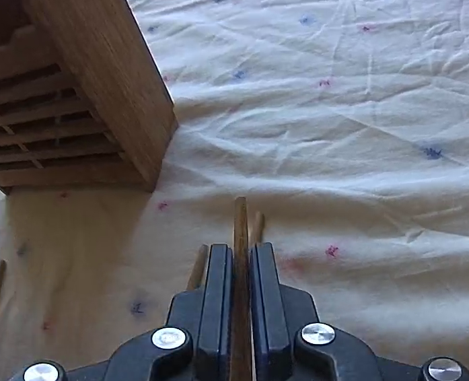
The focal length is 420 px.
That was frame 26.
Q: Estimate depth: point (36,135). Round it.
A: roughly 22 cm
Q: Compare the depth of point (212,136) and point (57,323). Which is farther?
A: point (212,136)
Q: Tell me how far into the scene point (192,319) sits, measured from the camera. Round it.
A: roughly 9 cm
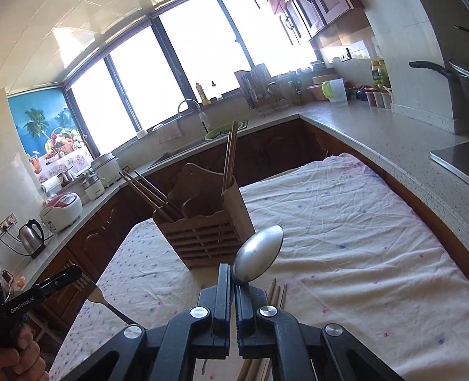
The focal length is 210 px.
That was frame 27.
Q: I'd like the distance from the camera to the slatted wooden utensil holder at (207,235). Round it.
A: roughly 35 cm
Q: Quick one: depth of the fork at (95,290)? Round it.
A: roughly 20 cm
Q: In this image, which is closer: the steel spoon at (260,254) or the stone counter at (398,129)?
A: the steel spoon
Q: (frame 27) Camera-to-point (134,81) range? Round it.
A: roughly 188 cm
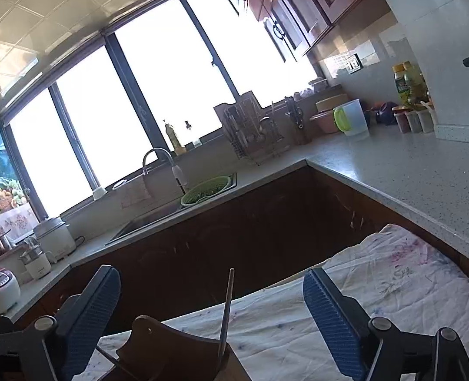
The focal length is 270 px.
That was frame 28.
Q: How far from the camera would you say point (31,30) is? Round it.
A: roughly 113 cm
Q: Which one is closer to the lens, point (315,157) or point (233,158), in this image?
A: point (315,157)
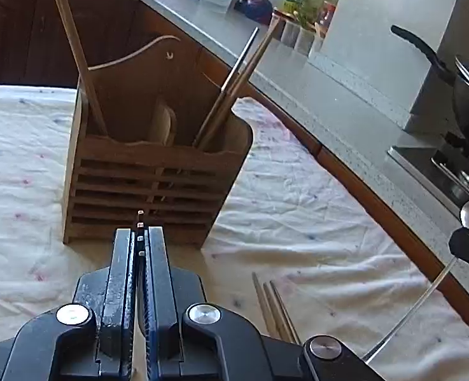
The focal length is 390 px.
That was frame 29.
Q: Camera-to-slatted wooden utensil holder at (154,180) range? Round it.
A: roughly 32 cm
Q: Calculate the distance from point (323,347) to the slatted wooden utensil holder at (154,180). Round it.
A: roughly 26 cm
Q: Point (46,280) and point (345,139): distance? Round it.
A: roughly 53 cm
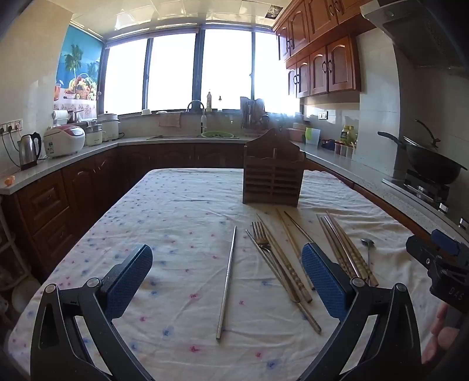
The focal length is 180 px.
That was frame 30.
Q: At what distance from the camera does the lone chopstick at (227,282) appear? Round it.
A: roughly 21 cm
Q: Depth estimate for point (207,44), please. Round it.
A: roughly 167 cm
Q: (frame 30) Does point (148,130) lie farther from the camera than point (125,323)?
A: yes
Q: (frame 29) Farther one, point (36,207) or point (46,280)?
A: point (36,207)
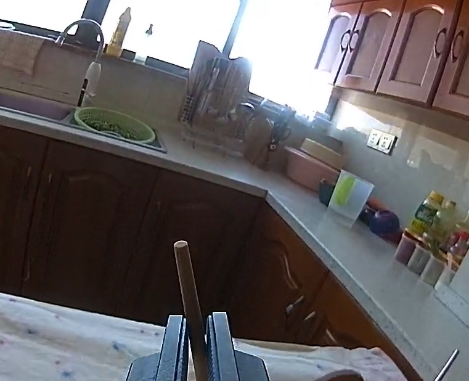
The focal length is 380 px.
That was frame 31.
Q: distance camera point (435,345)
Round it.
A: roughly 59 cm
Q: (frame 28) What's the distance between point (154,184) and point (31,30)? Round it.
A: roughly 142 cm
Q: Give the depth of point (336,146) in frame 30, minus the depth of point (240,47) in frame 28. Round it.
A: -65 cm
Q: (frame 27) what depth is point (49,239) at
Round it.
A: roughly 107 cm
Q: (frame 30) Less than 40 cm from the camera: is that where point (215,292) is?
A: yes
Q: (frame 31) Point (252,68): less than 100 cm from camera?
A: no
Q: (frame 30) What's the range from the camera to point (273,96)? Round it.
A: roughly 194 cm
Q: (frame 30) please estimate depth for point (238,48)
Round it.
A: roughly 172 cm
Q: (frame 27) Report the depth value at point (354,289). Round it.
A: roughly 23 cm
